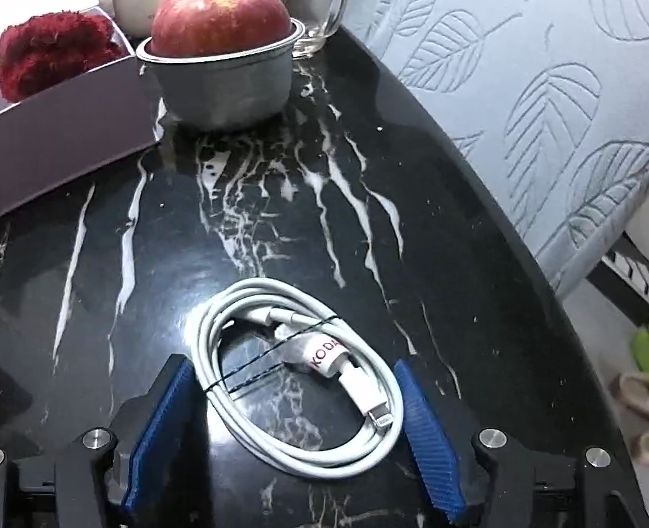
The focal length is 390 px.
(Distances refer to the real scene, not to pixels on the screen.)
dist the spot at pixel x=603, y=353 to the spot at pixel x=238, y=328	119.5 centimeters
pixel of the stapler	not found
Euclidean the spot at pixel x=419, y=313–the spot at pixel x=152, y=346	9.9 centimeters
